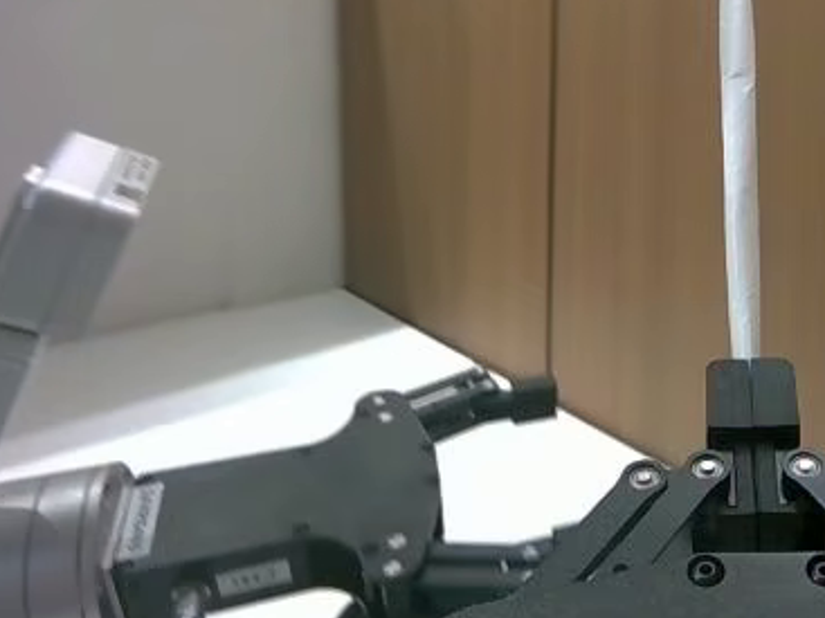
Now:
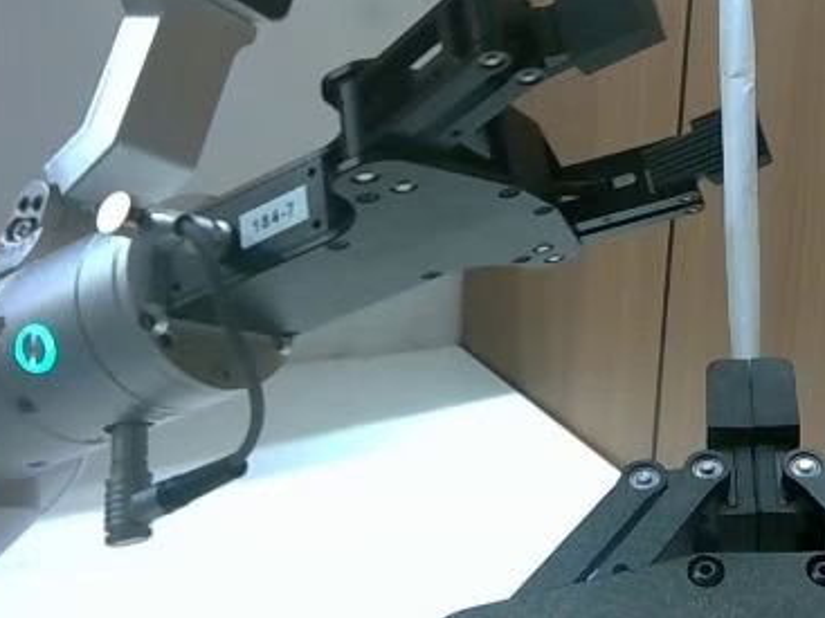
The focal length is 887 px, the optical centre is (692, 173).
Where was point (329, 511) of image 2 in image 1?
[236, 447]
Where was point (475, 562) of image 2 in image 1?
hidden
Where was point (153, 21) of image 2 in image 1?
moved
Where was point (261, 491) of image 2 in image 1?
[162, 437]
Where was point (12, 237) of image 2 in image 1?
out of view
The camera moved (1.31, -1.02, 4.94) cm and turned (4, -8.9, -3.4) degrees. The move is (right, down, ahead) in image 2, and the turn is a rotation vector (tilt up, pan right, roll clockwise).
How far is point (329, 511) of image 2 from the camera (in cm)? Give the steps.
Match in image 1: (236, 447)
Lens distortion: small
Corrected for the turn = (236, 447) rotated by (-4, 8.9, 3.4) degrees = (374, 473)
Shift in x = 374 - 329 = 45 px
Pixels from centre = 374 - 692 = -318 px
Depth = (focal length * move right - pixels from centre * move ahead) / shift = (887 * 1.31 - (-318) * 4.94) / 45 = (1161.97 - (-1570.92)) / 45 = 2732.89 / 45 = 60.7 cm
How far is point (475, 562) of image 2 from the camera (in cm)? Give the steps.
Match in image 1: hidden, so can't triangulate
Depth by eye ~ 56.1 cm
